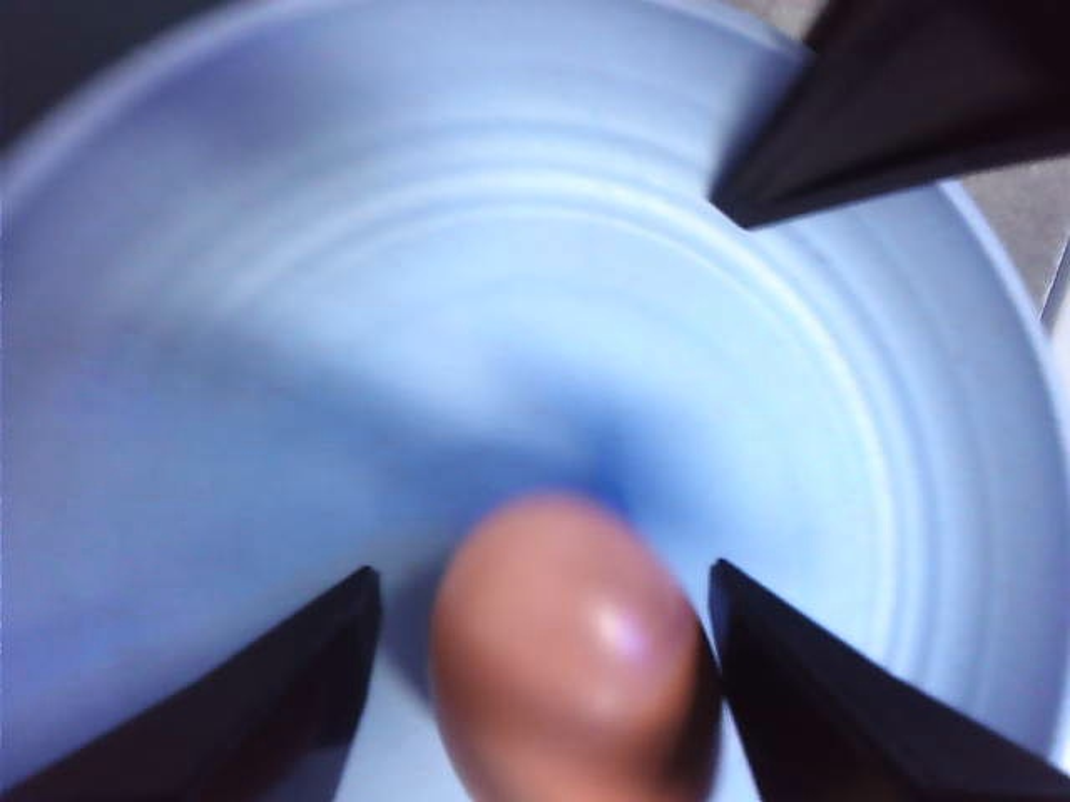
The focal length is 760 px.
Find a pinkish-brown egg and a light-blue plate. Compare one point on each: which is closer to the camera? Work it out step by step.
Pinkish-brown egg: pixel (574, 677), depth: about 10.3 cm
Light-blue plate: pixel (365, 271), depth: about 15.6 cm
Depths: 10.3 < 15.6
Closer: pinkish-brown egg
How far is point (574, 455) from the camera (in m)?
0.164
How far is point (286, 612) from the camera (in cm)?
14.9
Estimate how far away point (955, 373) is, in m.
0.175
